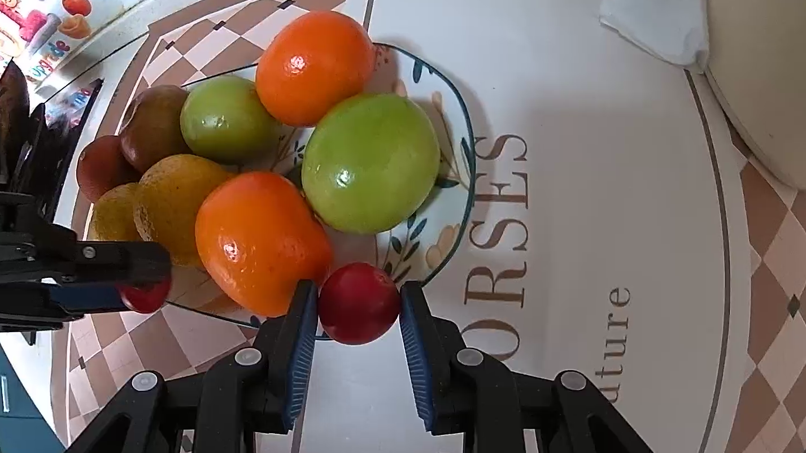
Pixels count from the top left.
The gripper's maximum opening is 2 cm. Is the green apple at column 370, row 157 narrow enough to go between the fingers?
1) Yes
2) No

2) No

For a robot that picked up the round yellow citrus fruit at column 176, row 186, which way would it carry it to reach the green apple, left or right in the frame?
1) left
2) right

2) right

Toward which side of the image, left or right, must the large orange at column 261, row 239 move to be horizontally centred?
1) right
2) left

1) right

